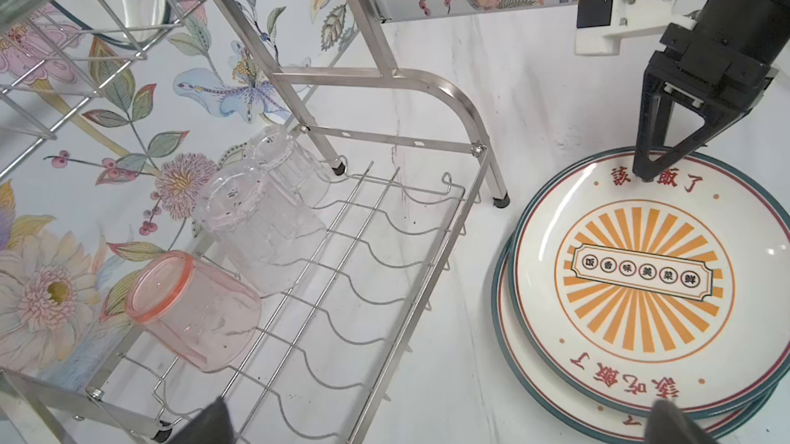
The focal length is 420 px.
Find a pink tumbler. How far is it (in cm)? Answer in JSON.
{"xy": [190, 303], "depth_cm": 31.7}
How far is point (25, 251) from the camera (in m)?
0.447
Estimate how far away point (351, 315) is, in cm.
40.9
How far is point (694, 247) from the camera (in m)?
0.324
